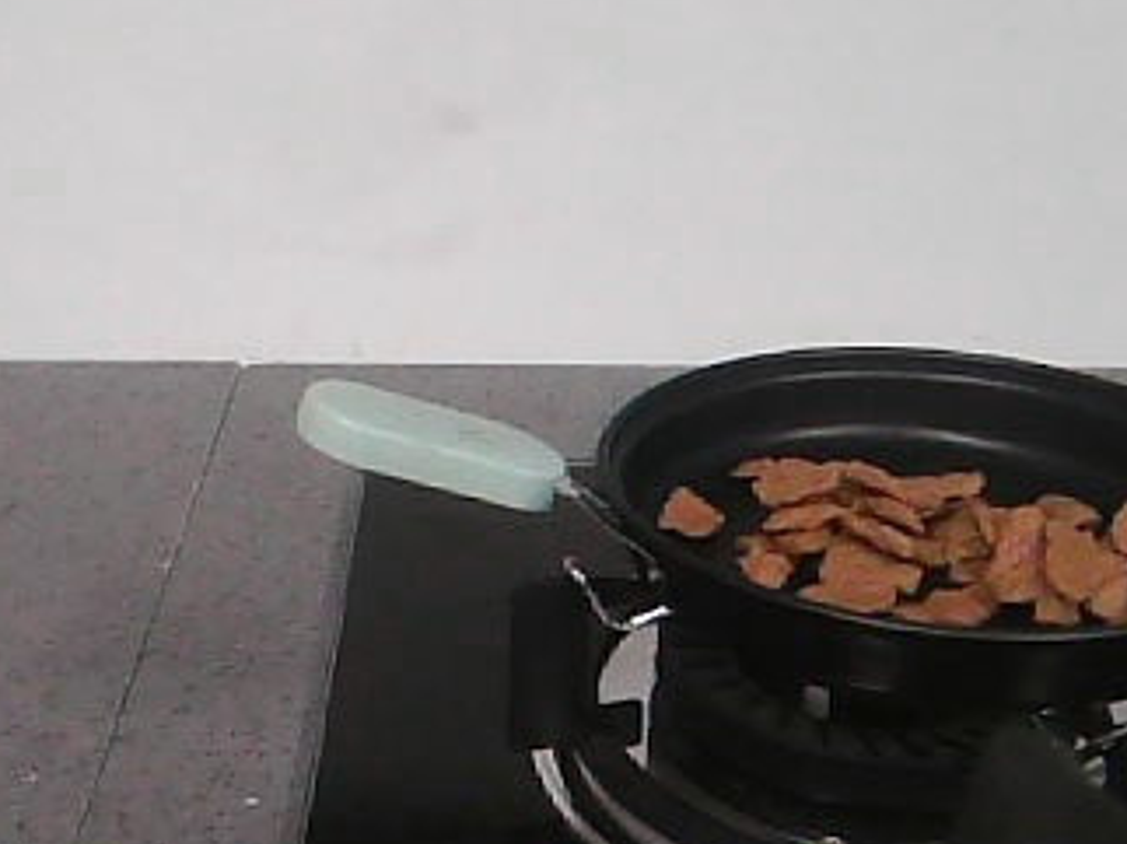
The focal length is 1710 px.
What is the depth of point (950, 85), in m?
0.655
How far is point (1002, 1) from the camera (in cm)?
63.8
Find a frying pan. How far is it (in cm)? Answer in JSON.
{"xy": [911, 411], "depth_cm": 49.9}
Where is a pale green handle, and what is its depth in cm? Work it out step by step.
Position in the image: (383, 432)
Opposite edges: (298, 409), (562, 481)
Apparent size = sqrt((562 - 298)**2 + (481 - 409)**2) = 274 px
True size ~ 6.4 cm
Distance = focal length * true size / apparent size = 1710 * 6.4 / 274 = 39.9 cm
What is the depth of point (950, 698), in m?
0.370
